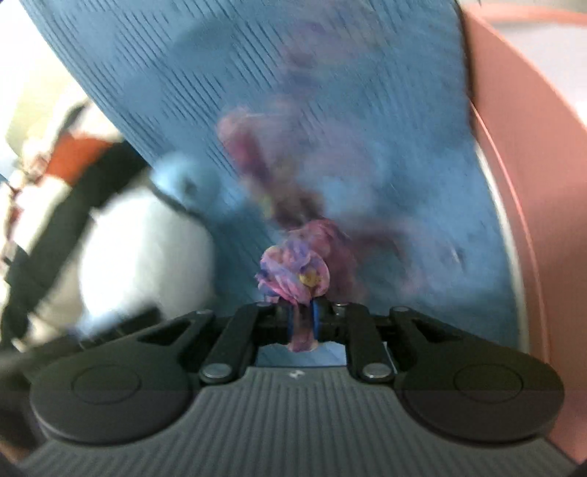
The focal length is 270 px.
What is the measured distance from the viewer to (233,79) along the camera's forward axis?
8.05 inches

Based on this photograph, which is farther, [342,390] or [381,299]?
[381,299]

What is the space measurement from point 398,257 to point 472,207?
69mm

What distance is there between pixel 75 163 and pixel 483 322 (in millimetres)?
459

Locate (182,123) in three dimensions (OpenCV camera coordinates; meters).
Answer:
(-0.123, -0.114, 0.252)

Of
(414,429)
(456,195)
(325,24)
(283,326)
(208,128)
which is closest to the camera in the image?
(414,429)

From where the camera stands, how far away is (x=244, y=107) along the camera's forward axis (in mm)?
224

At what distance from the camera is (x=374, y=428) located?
3.9 centimetres

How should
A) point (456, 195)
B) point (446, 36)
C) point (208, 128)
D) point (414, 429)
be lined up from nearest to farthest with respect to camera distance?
point (414, 429) → point (446, 36) → point (456, 195) → point (208, 128)

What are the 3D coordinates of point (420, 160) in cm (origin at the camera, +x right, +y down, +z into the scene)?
(10.0, -5.9, 20.3)

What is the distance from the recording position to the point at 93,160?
27.2cm

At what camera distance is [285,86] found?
0.660 feet

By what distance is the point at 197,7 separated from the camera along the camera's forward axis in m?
0.150

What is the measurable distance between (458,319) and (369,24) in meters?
0.206

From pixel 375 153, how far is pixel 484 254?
0.395ft

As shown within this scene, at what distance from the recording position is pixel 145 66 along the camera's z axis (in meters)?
0.198

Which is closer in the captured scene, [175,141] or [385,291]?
[385,291]

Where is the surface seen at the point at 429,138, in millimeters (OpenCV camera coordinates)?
(104, -75, 193)

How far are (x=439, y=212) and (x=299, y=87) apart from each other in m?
0.147

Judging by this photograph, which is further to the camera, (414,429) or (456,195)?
(456,195)

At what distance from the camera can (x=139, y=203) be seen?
19.4cm

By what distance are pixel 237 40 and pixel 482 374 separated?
0.244 metres

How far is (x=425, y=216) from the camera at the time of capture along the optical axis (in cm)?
19.0
